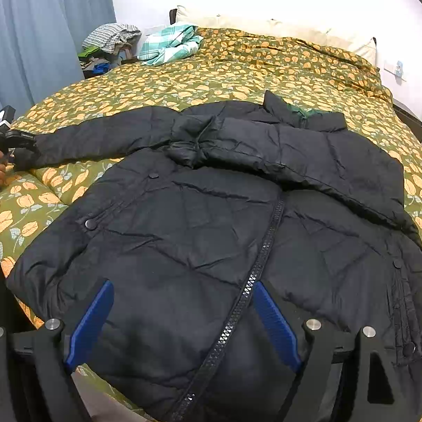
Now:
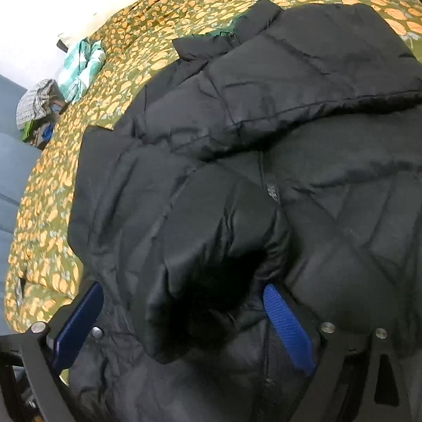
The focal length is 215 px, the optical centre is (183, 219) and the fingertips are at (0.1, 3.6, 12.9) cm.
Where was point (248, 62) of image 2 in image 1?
[305, 142]
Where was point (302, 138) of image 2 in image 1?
[310, 195]
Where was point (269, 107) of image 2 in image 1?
[303, 170]
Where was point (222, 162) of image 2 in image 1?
[259, 178]
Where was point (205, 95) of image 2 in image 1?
[270, 139]
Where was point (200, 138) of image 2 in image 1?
[255, 156]
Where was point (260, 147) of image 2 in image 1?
[283, 187]
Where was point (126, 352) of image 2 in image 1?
[115, 245]
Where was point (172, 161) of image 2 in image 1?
[231, 156]
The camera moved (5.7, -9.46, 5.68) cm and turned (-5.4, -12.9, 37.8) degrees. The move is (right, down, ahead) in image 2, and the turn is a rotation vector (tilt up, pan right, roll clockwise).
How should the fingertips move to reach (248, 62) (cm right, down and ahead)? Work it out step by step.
In image 1: (305, 142)
Lens distortion: too large to triangulate
Depth by eye: about 14.9 cm
Right of the camera: about 6.0 cm
Down from the camera: about -14.3 cm
Offset = (right, down, depth) - fingertips = (6.0, -14.3, 14.9) - (0.1, 3.6, 12.9) = (5.9, -17.9, 2.0) cm
Is that point where the fingertips would close? no
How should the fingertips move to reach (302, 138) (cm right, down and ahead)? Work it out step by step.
In image 1: (310, 195)
Lens distortion: too large to triangulate
Depth by eye: about 12.9 cm
Right of the camera: about 8.6 cm
Down from the camera: about -5.9 cm
Offset = (right, down, depth) - fingertips = (8.6, -5.9, 12.9) - (0.1, 3.6, 12.9) = (8.5, -9.5, 0.0) cm
Is that point where the fingertips would close? no
